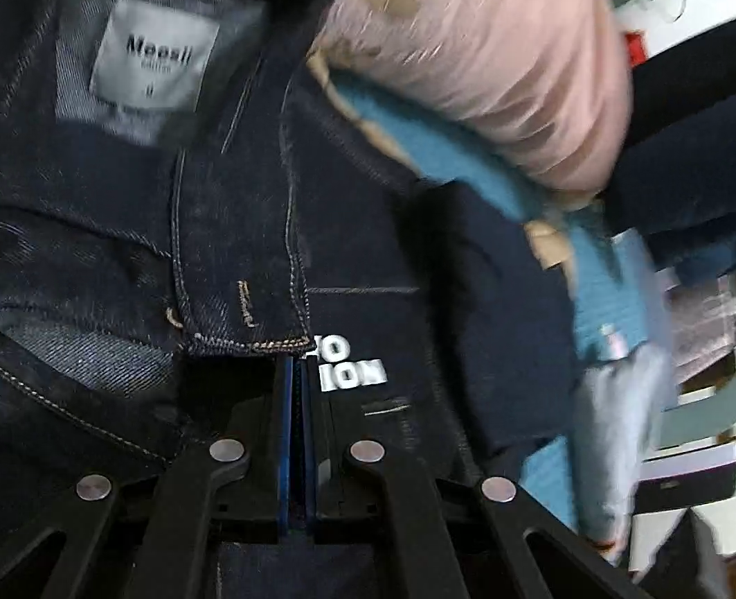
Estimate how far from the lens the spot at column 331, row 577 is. 17.5 centimeters.
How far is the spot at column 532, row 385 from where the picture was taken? 27.9 centimeters.
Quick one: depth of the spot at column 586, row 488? 43.1 centimeters.
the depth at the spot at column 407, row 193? 27.9 centimeters.
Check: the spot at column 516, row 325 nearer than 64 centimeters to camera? Yep.
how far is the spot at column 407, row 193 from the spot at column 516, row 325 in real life 11.6 centimeters.
